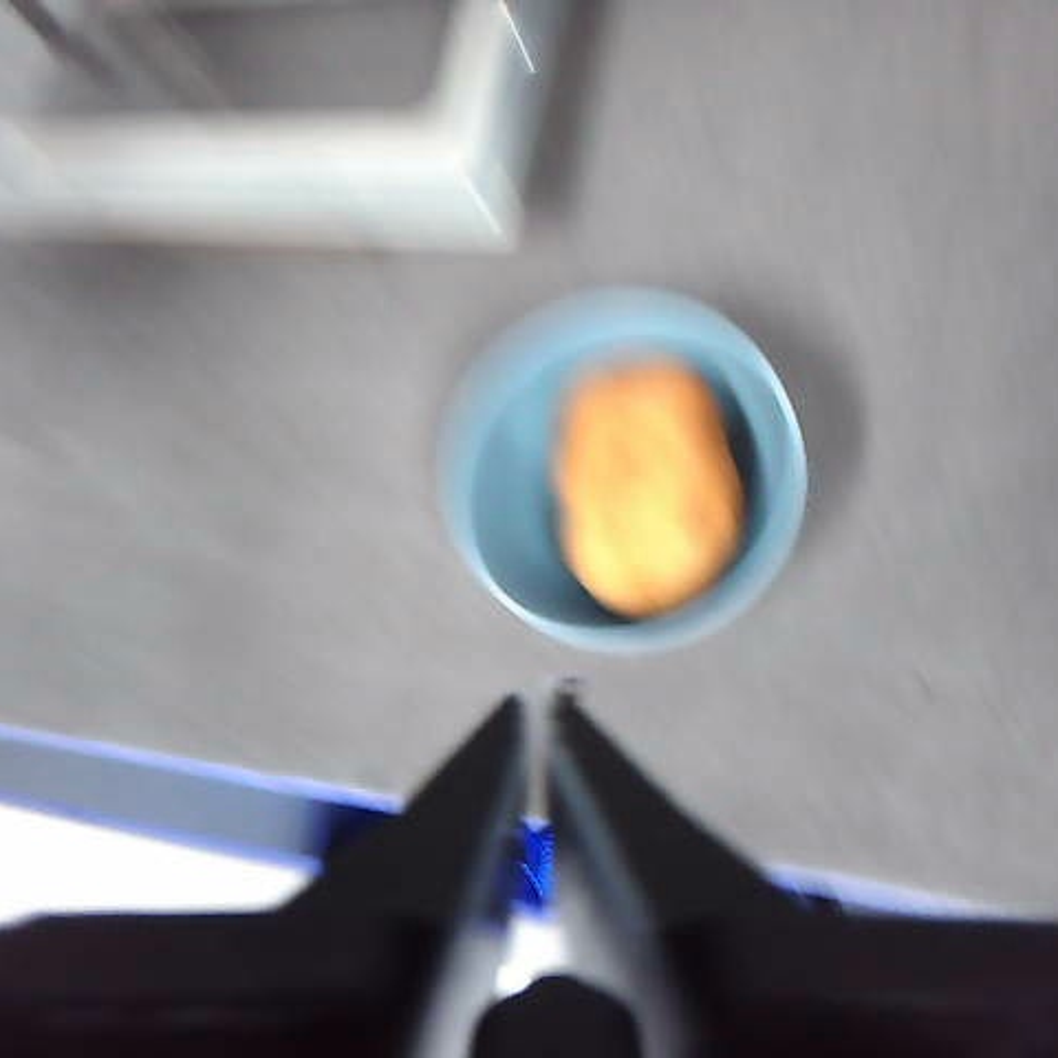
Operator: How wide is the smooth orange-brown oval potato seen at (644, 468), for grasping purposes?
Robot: around 6.2 cm
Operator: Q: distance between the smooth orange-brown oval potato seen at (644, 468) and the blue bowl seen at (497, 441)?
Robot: around 6.7 cm
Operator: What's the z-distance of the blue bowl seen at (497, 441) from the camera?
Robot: around 37.5 cm
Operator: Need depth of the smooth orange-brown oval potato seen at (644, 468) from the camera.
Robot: around 33.4 cm
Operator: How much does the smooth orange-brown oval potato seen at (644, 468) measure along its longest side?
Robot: around 8.9 cm
